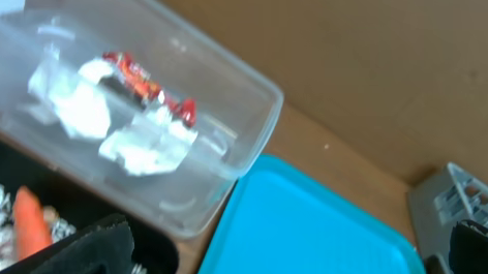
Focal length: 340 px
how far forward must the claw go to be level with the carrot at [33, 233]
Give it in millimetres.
100 millimetres.
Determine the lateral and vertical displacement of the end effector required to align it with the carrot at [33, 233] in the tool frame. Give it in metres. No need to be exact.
0.18 metres left; 0.10 metres down.
